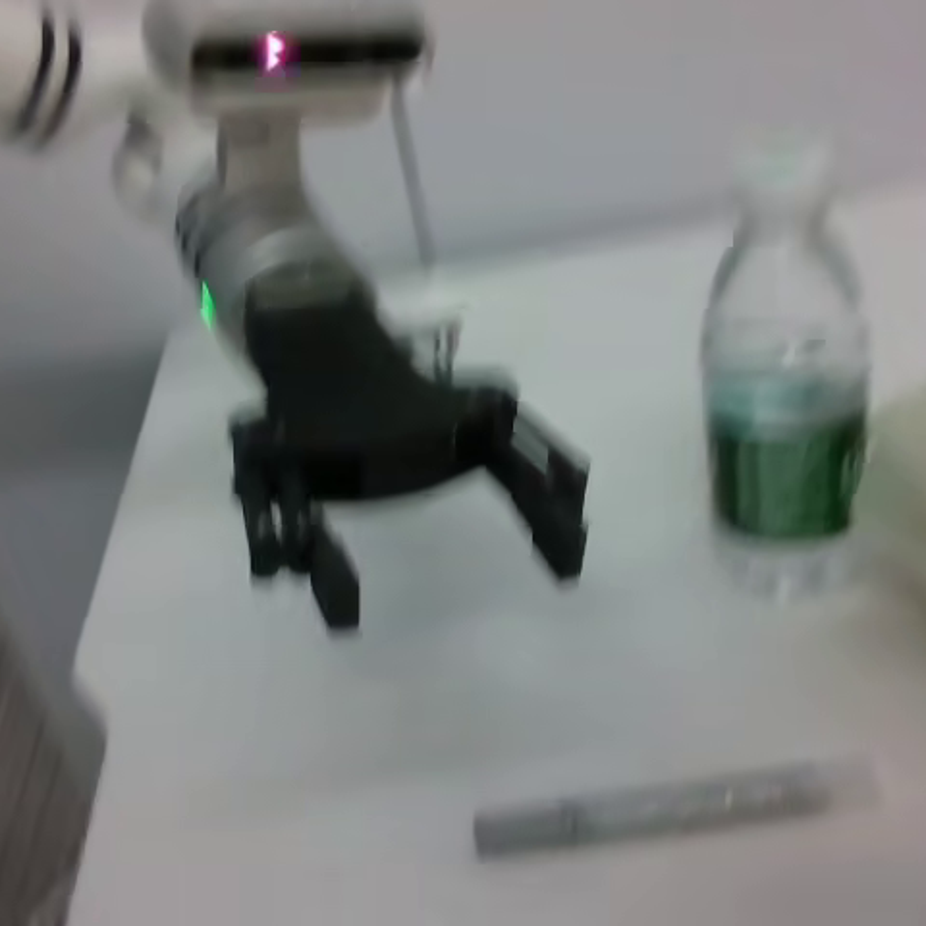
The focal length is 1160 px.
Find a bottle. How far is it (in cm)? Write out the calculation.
Position in the image: (786, 332)
Opposite edges: (786, 143), (786, 599)
Size in pixels = 599 - 143 = 456 px
True size: about 17.8 cm
Depth = focal length * true size / size in pixels = 1160 * 17.8 / 456 = 45.3 cm
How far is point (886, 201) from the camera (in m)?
0.830
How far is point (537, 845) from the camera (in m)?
0.380
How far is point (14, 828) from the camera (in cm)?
144.1
